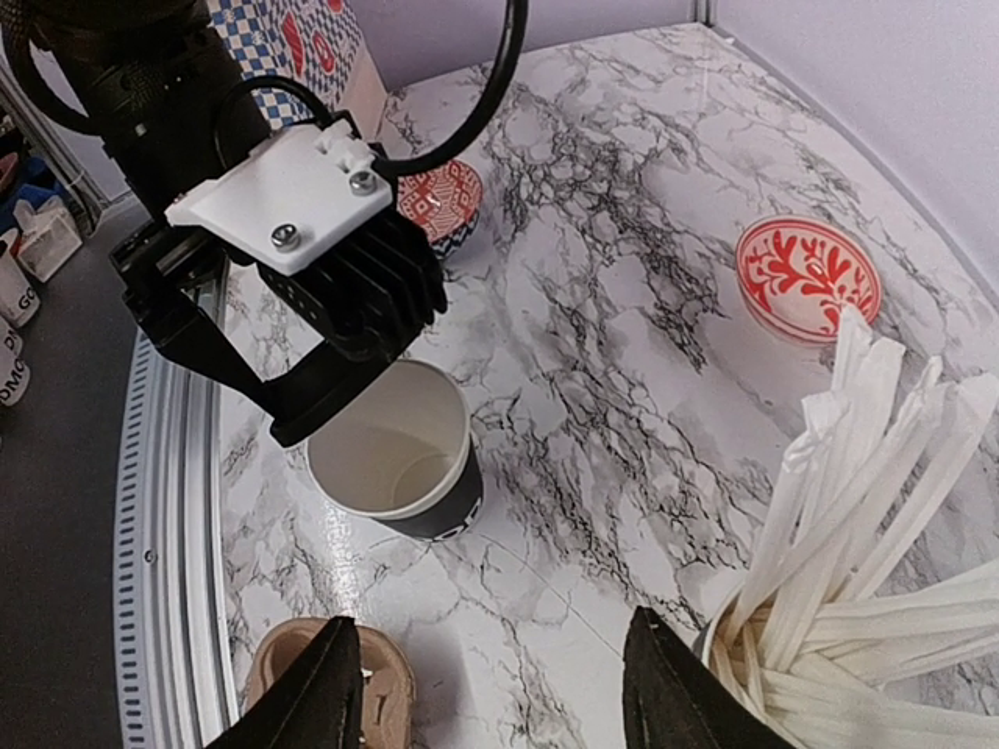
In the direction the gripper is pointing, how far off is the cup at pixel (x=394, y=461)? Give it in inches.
Approx. 8.7 in.
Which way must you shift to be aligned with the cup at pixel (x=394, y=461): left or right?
Left, as far as I can tell.
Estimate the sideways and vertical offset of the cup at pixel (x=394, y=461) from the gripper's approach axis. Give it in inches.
Move 2.4 in left and 4.5 in down.
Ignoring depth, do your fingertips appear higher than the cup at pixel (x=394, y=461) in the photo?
No.
